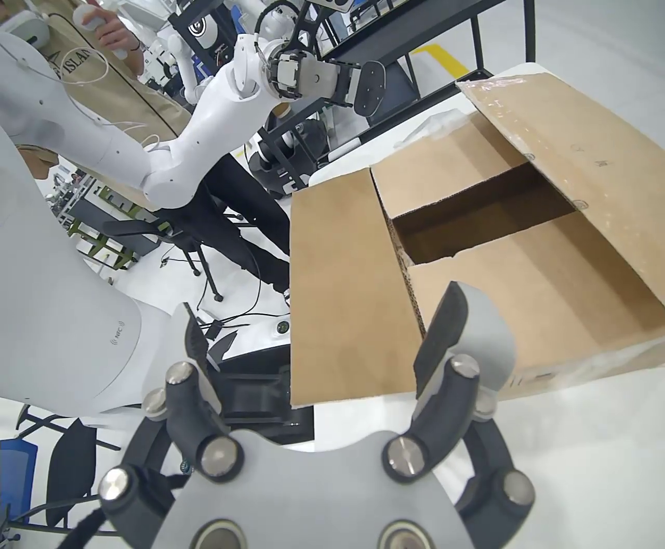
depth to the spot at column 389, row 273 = 25.6 centimetres
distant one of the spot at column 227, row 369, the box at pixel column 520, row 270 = The spot at column 227, row 369
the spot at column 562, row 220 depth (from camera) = 20.9 centimetres
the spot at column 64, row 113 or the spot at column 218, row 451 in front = The spot at column 218, row 451
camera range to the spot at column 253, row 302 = 151.3 centimetres
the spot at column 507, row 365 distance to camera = 7.6 centimetres
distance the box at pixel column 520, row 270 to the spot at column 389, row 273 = 11.2 centimetres
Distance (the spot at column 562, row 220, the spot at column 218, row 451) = 29.5 centimetres
